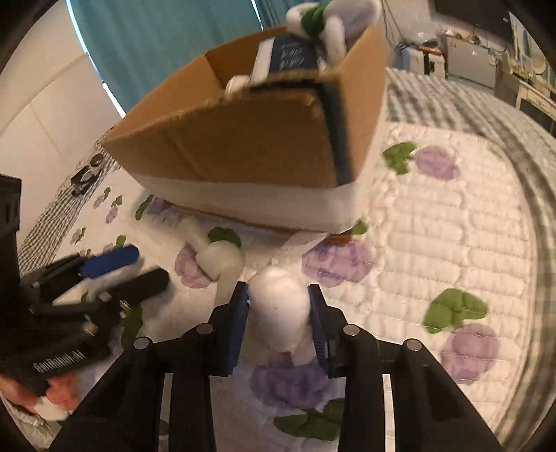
Q: At what distance from the camera does pixel (394, 208) appear, in centimetres? Format: JSON
A: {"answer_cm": 14.2}
Q: How far is it from pixel (259, 199) over to pixel (439, 205), in centimetres? Format: JSON
A: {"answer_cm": 13.3}
Q: Which sits further from the lens, pixel (257, 133) or pixel (117, 167)? Format: JSON
A: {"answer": "pixel (117, 167)"}
Q: Work out how far pixel (394, 208) is from pixel (257, 133). [centimetres] Format: JSON
A: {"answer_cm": 11.9}
Q: Do you think pixel (316, 143) or pixel (377, 329) is closer to the camera? Format: JSON
A: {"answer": "pixel (316, 143)"}
Q: What's the z-distance of pixel (439, 205) from the camera, in centimetres? Format: JSON
A: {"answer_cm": 12.7}
Q: More than 20 cm between the camera and pixel (259, 199)? Format: JSON
A: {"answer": false}
